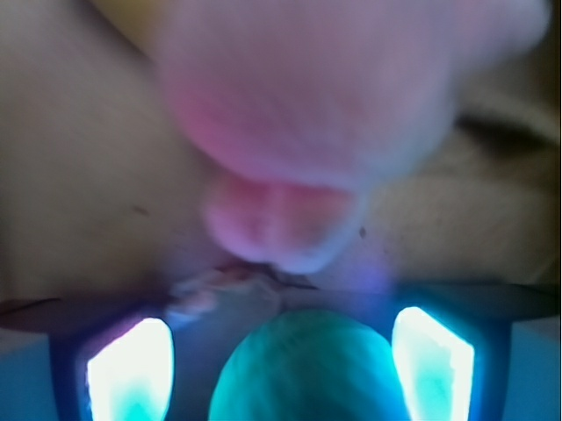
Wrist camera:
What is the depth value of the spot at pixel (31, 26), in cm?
I'd say 5.1 centimetres.

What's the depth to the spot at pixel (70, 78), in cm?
5.4 centimetres.

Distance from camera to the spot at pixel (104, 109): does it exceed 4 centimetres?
yes

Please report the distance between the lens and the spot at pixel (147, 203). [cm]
It's 6.2 centimetres away.

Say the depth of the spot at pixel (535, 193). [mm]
The spot at pixel (535, 193) sits about 67 millimetres away.

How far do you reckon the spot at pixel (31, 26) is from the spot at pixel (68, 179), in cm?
Around 3.2 centimetres.

